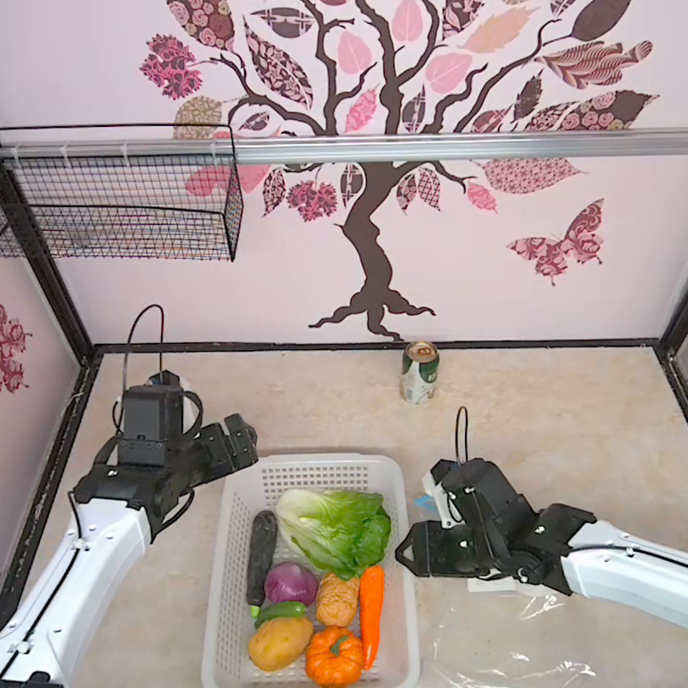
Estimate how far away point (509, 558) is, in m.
0.636
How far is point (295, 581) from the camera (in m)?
0.861
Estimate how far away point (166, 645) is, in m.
0.885
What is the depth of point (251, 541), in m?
0.939
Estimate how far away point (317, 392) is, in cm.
116.8
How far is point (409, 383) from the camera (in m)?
1.096
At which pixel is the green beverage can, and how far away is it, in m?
(419, 371), 1.068 m
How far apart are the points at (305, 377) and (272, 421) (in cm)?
11.8
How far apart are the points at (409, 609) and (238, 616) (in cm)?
24.7
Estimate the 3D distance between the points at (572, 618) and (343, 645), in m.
0.334
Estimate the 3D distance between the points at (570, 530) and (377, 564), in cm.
36.1
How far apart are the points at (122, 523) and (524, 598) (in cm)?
61.2
